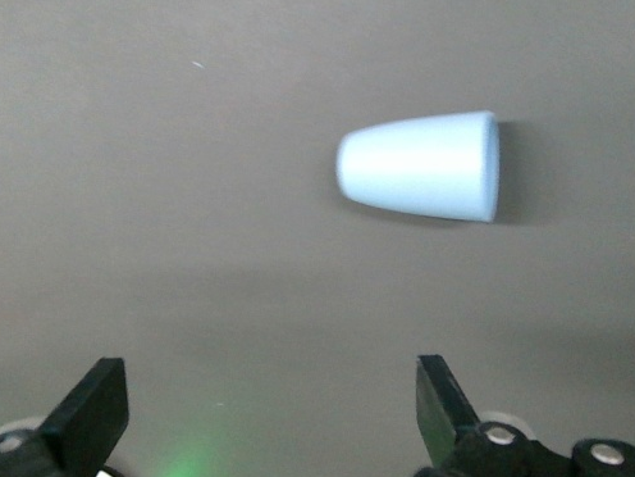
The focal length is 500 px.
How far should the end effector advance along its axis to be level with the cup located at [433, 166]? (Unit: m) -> Roughly 0.172 m.
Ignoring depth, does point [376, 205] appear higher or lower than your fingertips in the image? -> Higher.
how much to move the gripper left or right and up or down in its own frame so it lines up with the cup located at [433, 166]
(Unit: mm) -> Right by 95 mm, up by 70 mm.
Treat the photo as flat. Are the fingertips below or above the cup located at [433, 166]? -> Below.
